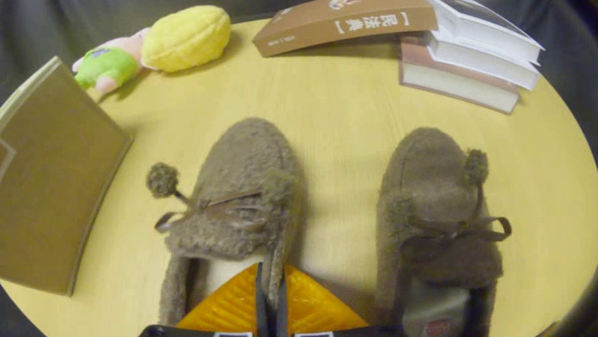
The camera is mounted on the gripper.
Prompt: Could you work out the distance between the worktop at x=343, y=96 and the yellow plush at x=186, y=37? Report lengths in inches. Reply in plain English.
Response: The worktop at x=343, y=96 and the yellow plush at x=186, y=37 are 9.9 in apart.

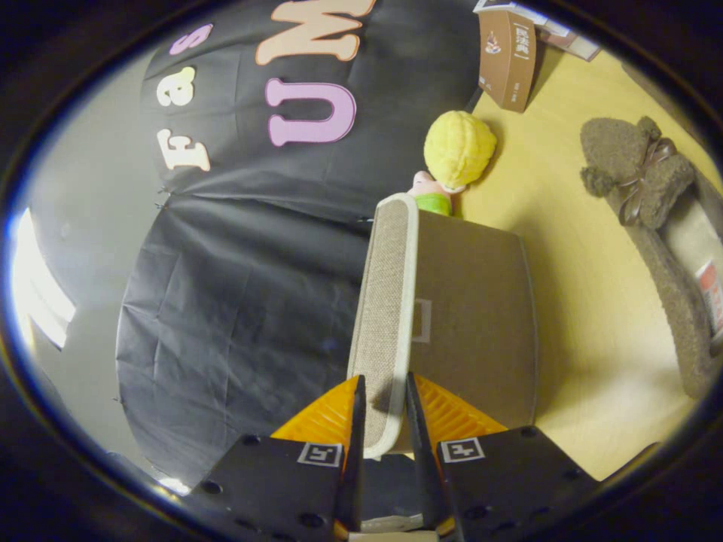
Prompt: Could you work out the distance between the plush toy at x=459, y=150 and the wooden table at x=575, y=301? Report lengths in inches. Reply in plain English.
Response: The plush toy at x=459, y=150 and the wooden table at x=575, y=301 are 12.0 in apart.

